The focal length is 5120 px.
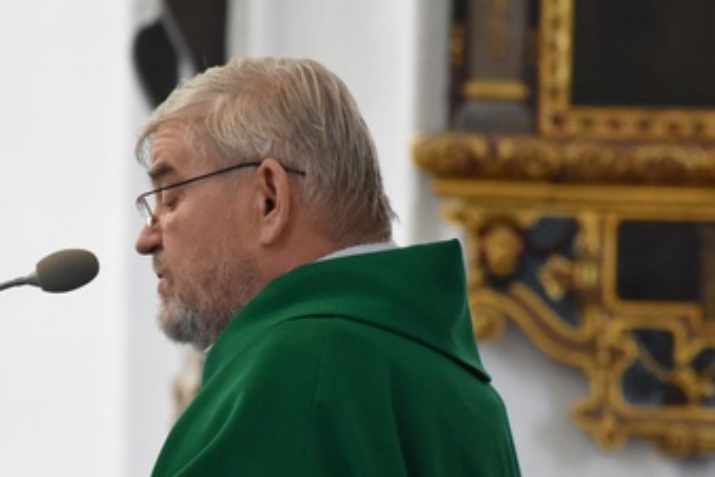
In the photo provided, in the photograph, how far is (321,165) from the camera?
23.8ft

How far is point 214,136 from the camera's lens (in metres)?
7.26

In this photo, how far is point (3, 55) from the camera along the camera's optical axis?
19309 mm

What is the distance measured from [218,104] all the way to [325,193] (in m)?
0.20

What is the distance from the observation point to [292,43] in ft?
45.5

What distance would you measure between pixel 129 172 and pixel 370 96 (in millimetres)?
4747

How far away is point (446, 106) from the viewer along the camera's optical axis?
13.1 metres

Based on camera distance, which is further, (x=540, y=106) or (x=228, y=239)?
(x=540, y=106)

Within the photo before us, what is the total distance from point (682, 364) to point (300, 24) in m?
1.64

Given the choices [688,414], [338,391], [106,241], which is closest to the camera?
[338,391]

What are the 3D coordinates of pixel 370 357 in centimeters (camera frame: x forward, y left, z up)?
(679, -2, -16)

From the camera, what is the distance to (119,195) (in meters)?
18.5

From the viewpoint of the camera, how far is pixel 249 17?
14.1 m

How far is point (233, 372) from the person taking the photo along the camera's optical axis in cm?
679

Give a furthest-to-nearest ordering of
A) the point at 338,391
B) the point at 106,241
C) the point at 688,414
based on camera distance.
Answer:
the point at 106,241 → the point at 688,414 → the point at 338,391

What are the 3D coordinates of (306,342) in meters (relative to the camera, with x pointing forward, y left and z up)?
(6.72, 0.07, -0.14)

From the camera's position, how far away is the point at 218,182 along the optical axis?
284 inches

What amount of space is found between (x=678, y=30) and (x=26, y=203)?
20.5 feet

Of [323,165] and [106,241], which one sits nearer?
[323,165]

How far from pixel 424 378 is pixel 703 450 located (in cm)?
597

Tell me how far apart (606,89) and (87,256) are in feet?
19.2

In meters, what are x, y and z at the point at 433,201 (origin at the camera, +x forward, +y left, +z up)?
(13.03, -0.19, 0.09)
